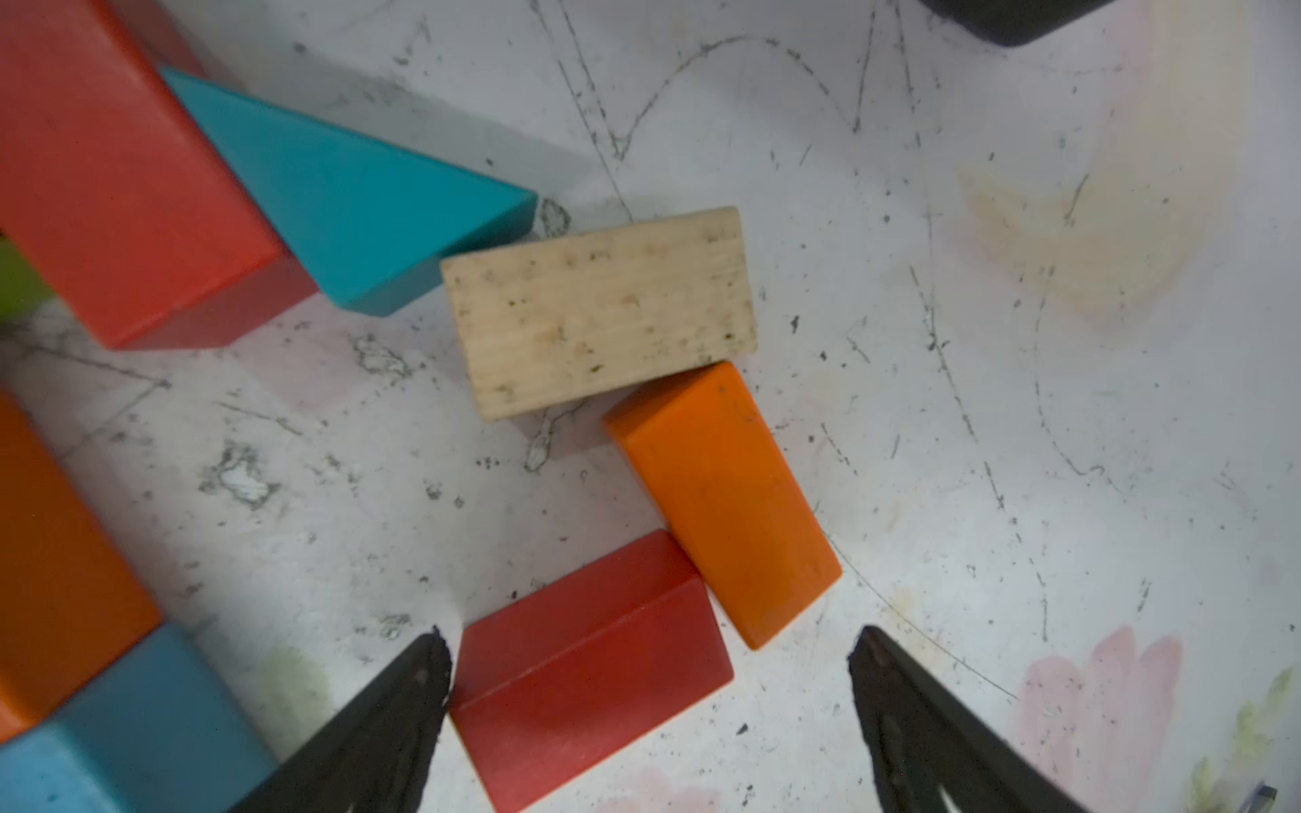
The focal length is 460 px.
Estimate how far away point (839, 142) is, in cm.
13.2
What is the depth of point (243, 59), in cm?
9.3
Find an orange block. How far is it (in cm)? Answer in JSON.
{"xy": [688, 427], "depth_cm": 9.7}
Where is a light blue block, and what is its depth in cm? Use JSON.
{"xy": [373, 210], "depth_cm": 7.7}
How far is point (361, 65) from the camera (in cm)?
9.9
